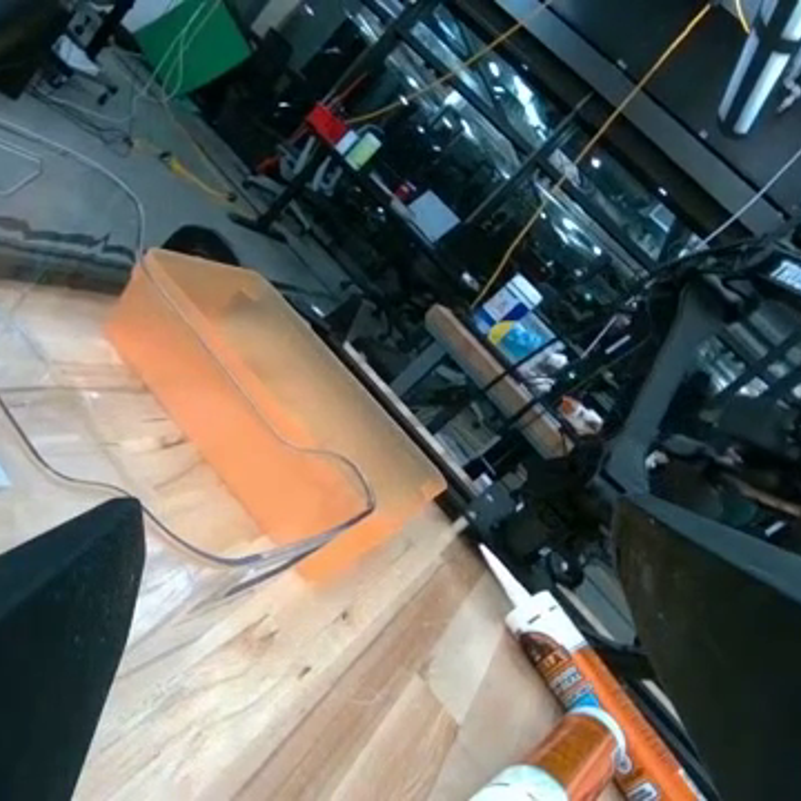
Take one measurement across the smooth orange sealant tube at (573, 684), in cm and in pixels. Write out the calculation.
Actual span ≈ 4.9 cm
Endpoints: (557, 696), (603, 664)
Apparent span = sqrt((603 - 557)^2 + (696 - 664)^2) = 56 px
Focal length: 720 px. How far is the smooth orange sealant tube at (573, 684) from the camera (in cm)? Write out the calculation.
Depth = focal length * actual span / apparent span = 720 * 4.9 / 56 = 63.0 cm
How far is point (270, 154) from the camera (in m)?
3.714
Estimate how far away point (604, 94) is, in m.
3.356
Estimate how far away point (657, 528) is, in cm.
9.3
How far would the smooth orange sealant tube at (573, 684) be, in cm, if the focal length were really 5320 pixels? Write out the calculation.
Depth = focal length * actual span / apparent span = 5320 * 4.9 / 56 = 465.5 cm
